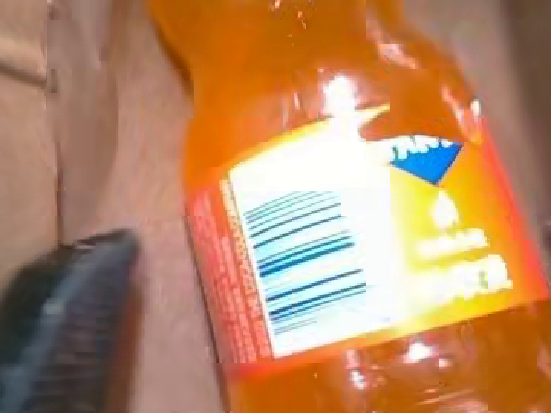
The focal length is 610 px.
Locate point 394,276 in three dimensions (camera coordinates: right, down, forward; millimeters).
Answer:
(18, 11, 93)

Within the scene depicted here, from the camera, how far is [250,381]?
100 millimetres

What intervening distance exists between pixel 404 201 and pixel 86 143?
0.200 feet

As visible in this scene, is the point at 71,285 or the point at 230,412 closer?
the point at 71,285

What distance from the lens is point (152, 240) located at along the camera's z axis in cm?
11.9

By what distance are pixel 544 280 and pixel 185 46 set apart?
7.6cm

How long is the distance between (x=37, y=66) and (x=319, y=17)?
0.053 meters

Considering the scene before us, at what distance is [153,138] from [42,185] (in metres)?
0.027

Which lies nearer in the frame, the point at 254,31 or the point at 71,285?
the point at 71,285

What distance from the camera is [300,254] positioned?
0.096 metres

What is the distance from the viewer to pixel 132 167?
12.2 cm

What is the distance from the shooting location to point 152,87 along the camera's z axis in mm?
128

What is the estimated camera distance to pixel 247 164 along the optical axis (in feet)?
0.338

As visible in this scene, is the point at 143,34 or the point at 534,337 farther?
the point at 143,34

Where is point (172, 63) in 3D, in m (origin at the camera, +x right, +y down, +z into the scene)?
(-0.022, -0.031, 0.132)

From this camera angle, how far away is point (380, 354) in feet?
0.298

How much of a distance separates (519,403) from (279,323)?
3.8 centimetres

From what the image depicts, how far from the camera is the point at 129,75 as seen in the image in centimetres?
12.6

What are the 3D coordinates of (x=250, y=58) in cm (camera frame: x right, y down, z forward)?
(-0.4, -2.5, 10.4)

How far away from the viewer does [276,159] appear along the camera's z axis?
101 millimetres

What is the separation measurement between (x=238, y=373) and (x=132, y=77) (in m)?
0.064
